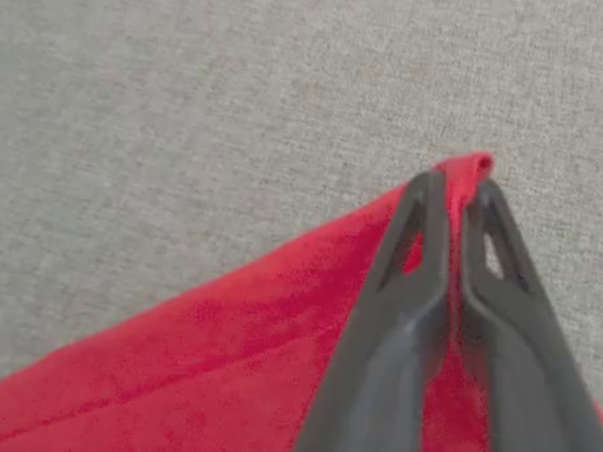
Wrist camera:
> Tell me how far it is between the surface at x=180, y=442 and the surface at x=451, y=20. (Unit: centimetres) Roughly is fine.
14 centimetres
> Report the depth value at the surface at x=8, y=186. (Unit: centimetres) Roughly is fine.
19 centimetres
> How far from the camera would you say the surface at x=77, y=336 is? (Unit: centimetres) Roughly is fine.
16 centimetres
> Check whether the distance from the camera to the surface at x=180, y=442 exceeds 8 centimetres. Answer yes or no.
yes
> Tell me the depth offset from the surface at x=42, y=376 to the surface at x=451, y=20. (Unit: centimetres) Roughly is fine.
4 centimetres
> What's the distance to the surface at x=320, y=186 from the camera position? (Unit: centimetres) Roughly is fine.
17 centimetres
